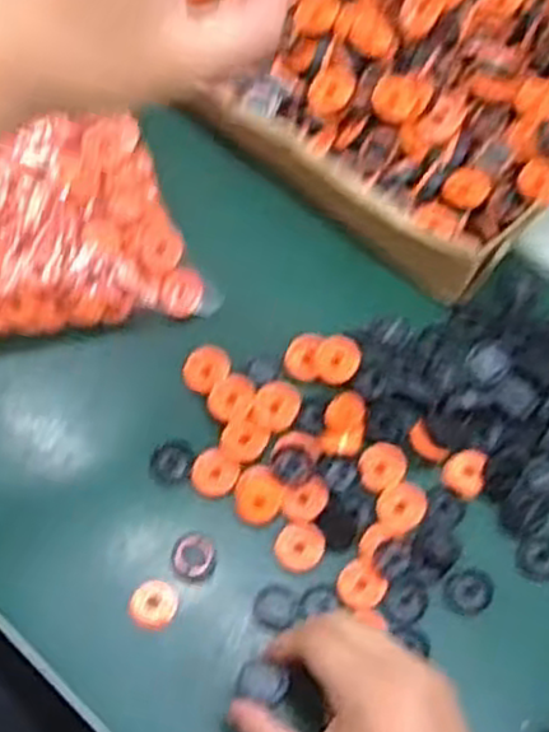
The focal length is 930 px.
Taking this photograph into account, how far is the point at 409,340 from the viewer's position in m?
0.590

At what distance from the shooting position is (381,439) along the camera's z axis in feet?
1.851

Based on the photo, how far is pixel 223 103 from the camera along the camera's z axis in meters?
0.596

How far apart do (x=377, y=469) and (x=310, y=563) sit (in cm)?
7.1

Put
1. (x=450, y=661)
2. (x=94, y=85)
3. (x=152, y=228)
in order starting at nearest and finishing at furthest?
(x=94, y=85) → (x=450, y=661) → (x=152, y=228)

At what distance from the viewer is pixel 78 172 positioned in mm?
562

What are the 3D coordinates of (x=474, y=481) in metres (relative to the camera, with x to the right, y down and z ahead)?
(0.116, 0.070, 0.554)

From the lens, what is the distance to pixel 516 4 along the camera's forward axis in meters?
0.641

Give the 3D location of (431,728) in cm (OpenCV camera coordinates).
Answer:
(7.0, 16.2, 40.6)

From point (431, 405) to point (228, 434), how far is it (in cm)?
12.2

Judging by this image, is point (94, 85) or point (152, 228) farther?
point (152, 228)

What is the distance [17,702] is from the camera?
24.71 inches

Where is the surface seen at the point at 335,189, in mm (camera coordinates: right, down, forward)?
(36, -106, 595)

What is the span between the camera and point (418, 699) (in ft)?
1.349

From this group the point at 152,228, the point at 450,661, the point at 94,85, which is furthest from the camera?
the point at 152,228

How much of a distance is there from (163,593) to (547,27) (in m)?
0.441

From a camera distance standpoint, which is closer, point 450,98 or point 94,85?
point 94,85

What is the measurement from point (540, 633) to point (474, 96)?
0.335m

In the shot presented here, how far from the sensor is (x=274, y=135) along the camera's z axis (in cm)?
59.6

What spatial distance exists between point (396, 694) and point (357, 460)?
0.168 meters

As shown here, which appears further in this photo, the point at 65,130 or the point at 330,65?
the point at 330,65

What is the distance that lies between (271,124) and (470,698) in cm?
36.2

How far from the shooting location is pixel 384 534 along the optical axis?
1.753 ft
